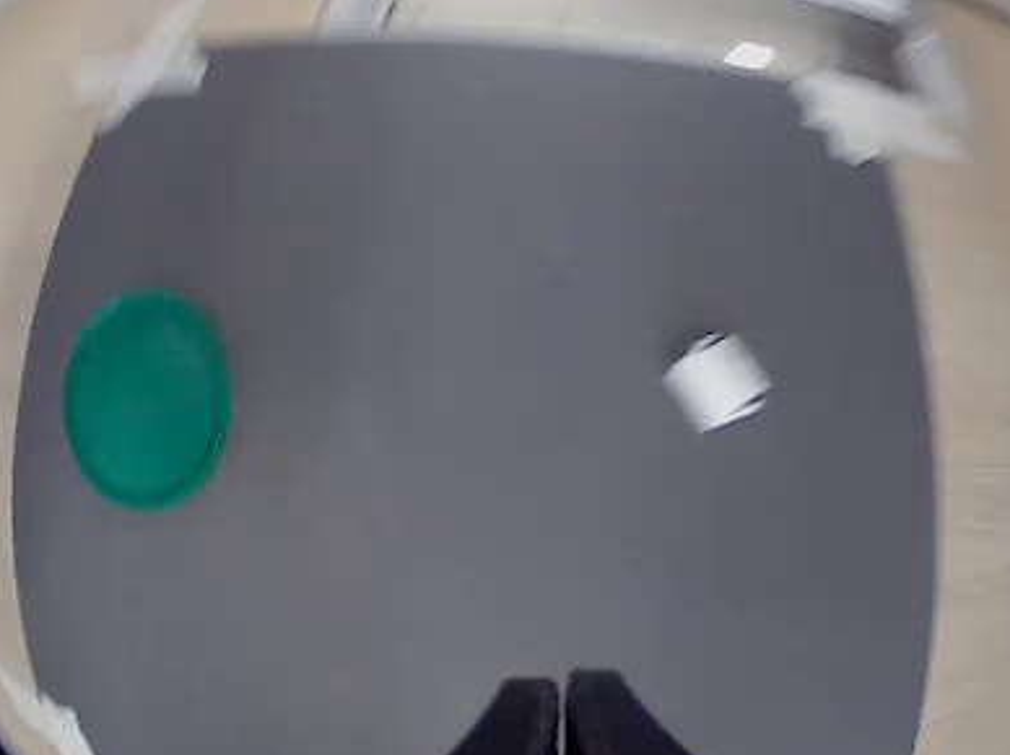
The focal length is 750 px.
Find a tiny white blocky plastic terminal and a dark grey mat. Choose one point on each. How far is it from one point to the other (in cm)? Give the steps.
Tiny white blocky plastic terminal: pixel (720, 382), depth ≈ 24.7 cm
Dark grey mat: pixel (447, 444), depth ≈ 23.6 cm
Offset in the image plane ≈ 9.2 cm
Depth offset = 24.7 - 23.6 = 1.1 cm
Straight-line distance = √(offset in the image plane² + depth offset²) = √(9.2² + 1.1²) = 9.3 cm
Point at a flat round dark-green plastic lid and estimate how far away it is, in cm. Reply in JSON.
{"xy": [146, 398], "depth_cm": 22.1}
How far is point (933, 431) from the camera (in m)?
0.26
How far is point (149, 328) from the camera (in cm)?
23.0
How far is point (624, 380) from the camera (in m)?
0.25
